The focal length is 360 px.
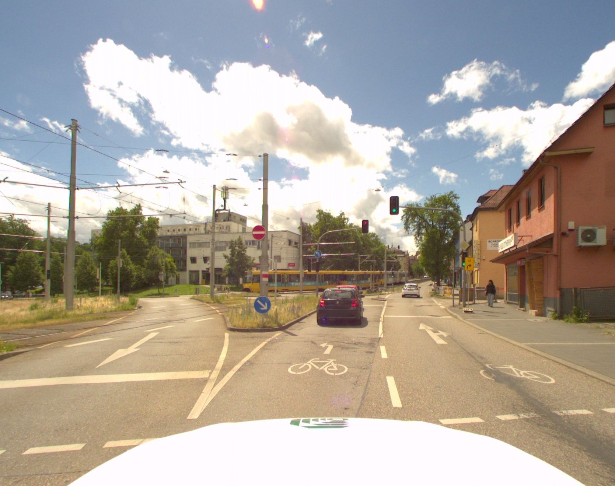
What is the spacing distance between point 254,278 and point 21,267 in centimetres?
5999

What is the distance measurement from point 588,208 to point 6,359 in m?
18.8

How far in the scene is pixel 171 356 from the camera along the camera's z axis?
7.72m

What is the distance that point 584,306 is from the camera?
13276 millimetres

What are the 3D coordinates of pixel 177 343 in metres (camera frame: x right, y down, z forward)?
(-3.46, 2.66, 9.31)

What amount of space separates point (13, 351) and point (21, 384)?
3211 mm

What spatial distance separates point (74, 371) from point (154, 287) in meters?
78.2

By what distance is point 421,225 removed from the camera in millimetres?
47879

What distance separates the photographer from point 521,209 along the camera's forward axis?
19672 millimetres

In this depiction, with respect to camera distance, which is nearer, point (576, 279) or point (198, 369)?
point (198, 369)

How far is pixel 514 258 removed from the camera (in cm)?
1951

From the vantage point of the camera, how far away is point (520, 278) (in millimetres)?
19153

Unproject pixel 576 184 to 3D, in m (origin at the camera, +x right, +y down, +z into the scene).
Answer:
(10.55, -2.23, 14.13)

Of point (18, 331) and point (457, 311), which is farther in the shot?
point (457, 311)

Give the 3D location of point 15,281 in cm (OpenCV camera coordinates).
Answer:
(-6259, 845, 7726)

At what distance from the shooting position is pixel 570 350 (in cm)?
739

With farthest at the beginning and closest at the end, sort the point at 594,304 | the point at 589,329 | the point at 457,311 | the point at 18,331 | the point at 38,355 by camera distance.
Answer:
the point at 457,311, the point at 594,304, the point at 18,331, the point at 589,329, the point at 38,355

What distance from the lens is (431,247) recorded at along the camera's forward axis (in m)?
44.9

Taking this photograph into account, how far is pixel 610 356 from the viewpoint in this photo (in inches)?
267

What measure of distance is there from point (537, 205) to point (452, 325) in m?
8.23

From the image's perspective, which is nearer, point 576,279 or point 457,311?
point 576,279

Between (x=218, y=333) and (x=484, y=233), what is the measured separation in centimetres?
3055

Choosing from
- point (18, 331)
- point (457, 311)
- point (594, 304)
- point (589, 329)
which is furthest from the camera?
point (457, 311)
